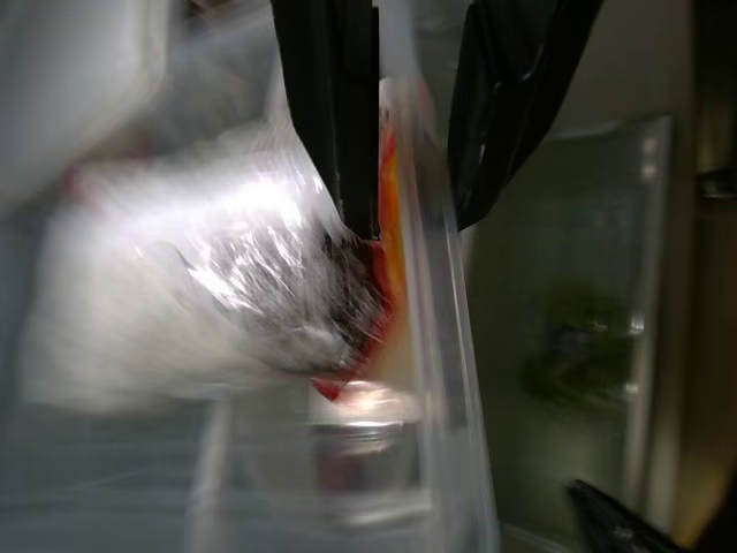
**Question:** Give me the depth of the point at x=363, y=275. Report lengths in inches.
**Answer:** 4.0 in, roughly.

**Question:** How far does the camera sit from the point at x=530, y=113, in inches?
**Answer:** 2.9 in.

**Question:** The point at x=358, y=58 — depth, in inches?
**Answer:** Looks like 2.6 in.

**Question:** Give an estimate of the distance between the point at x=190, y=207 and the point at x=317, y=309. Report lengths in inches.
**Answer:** Around 1.7 in, point to point.

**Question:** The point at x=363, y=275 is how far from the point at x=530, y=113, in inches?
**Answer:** Around 1.9 in, point to point.

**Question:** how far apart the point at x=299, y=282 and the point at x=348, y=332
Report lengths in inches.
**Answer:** Roughly 0.7 in in a straight line.

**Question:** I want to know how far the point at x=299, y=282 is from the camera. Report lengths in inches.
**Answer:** It's roughly 4.5 in from the lens.

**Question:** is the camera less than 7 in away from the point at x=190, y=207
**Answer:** Yep

